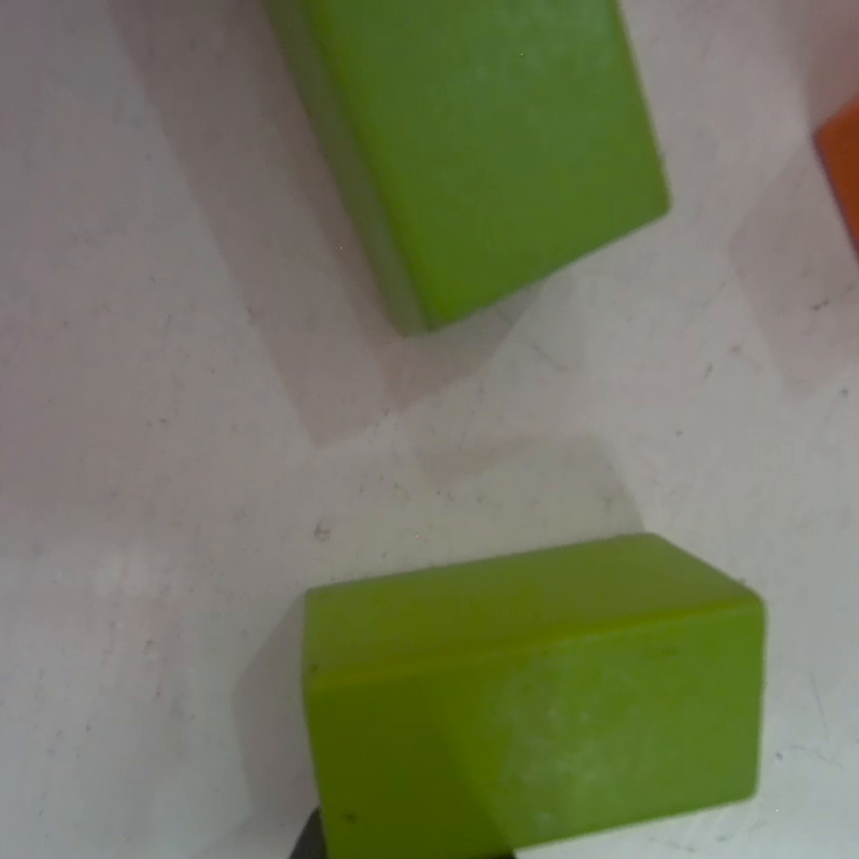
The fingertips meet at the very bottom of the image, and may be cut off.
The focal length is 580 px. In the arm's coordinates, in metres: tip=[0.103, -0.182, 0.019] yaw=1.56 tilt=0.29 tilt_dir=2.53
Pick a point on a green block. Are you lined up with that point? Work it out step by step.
Green block: at (533, 697)
Going straight down, the gripper lands at: (381, 788)
Error right in the image: about 0.015 m
Error up in the image: about 0.032 m
Image right, in the arm's axes = (cos(yaw), sin(yaw)) = (cos(1.56), sin(1.56)) = (0.011, 1.000)
Image up, in the arm's axes = (-sin(yaw), cos(yaw)) = (-1.000, 0.011)
Move = error right * image right + error up * image up = 0.015 * (0.011, 1.000) + 0.032 * (-1.000, 0.011) = (-0.032, 0.015) m
Goal = tip + move = (0.103, -0.182) + (-0.032, 0.015) = (0.071, -0.167) m
Length of the move = sqrt((-0.032)^2 + 0.015^2) = 0.035 m
Lined up (within 0.02 m)? 0.035 >= 0.02, so no
